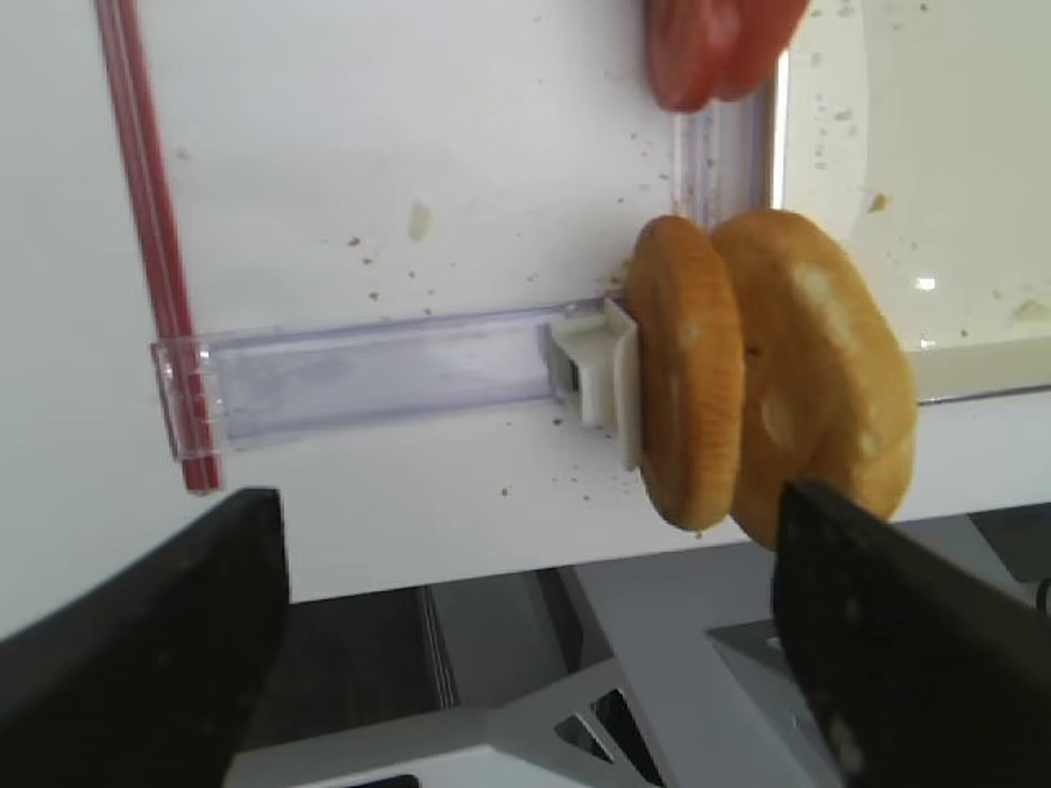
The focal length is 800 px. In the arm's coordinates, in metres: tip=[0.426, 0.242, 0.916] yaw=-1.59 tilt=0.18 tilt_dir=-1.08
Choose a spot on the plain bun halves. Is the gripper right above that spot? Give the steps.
Plain bun halves: at (766, 396)
Spot straight below the gripper: (455, 314)
Offset right in the image ≈ 0.078 m
Offset up in the image ≈ -0.010 m
Image right, in the arm's axes = (cos(yaw), sin(yaw)) = (cos(-1.59), sin(-1.59)) = (-0.019, -1.000)
Image up, in the arm's axes = (-sin(yaw), cos(yaw)) = (1.000, -0.019)
Move = offset right × image right + offset up × image up = 0.078 × (-0.019, -1.000) + (-0.010) × (1.000, -0.019) = (-0.011, -0.078) m
Goal = tip + move = (0.426, 0.242) + (-0.011, -0.078) = (0.415, 0.164) m
Distance to move = √((-0.011)² + (-0.078)²) = 0.079 m
Lined up (within 0.02 m)? 0.079 ≥ 0.02, so no
